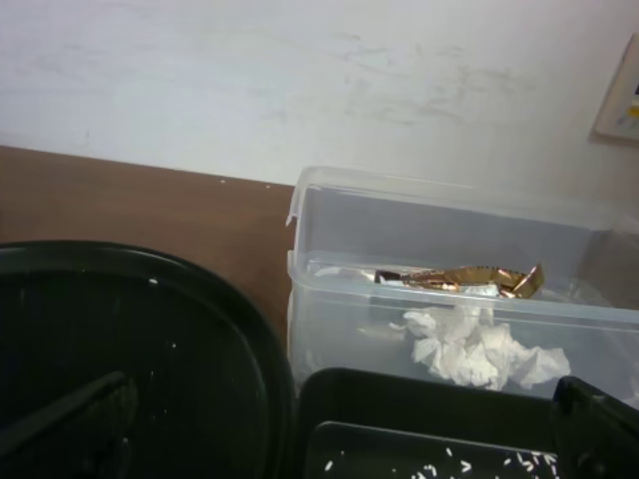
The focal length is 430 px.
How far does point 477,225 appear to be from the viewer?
424mm

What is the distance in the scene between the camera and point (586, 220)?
421 mm

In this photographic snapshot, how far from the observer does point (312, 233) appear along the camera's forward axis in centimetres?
42.6

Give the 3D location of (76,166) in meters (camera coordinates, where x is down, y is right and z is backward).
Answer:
(-0.098, -0.327, -0.597)

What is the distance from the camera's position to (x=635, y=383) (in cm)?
31.8

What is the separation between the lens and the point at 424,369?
0.296 meters

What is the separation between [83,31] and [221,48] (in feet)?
0.566

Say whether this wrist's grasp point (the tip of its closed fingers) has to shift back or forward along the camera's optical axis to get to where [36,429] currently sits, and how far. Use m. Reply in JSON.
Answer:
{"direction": "back", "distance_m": 0.025}

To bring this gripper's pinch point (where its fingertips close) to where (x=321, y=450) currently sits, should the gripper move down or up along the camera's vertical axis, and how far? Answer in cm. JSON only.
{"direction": "down", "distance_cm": 9.6}

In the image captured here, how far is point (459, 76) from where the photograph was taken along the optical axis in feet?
1.771

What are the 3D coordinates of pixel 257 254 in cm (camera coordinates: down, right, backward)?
(1.6, -6.4, -45.7)

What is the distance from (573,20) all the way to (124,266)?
568mm

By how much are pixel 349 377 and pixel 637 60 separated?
1.772ft

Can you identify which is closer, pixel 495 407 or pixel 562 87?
pixel 495 407

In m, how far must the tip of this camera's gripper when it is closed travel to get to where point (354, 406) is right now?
0.200

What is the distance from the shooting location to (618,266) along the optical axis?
16.12 inches

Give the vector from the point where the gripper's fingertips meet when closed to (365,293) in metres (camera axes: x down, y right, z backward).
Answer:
(-0.004, 0.022, -0.150)

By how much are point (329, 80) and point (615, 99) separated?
370mm

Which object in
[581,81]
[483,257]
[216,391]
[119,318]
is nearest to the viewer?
[216,391]

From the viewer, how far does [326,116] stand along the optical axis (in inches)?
22.77

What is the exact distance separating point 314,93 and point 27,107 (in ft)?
1.287

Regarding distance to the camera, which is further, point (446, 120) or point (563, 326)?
point (446, 120)

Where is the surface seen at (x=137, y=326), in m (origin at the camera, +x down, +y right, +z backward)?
(0.068, -0.140, -0.341)

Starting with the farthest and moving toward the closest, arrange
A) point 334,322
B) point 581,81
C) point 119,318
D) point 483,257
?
point 581,81
point 483,257
point 119,318
point 334,322

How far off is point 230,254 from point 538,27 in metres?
0.451

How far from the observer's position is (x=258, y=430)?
10.80 inches

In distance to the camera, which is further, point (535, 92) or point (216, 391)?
point (535, 92)
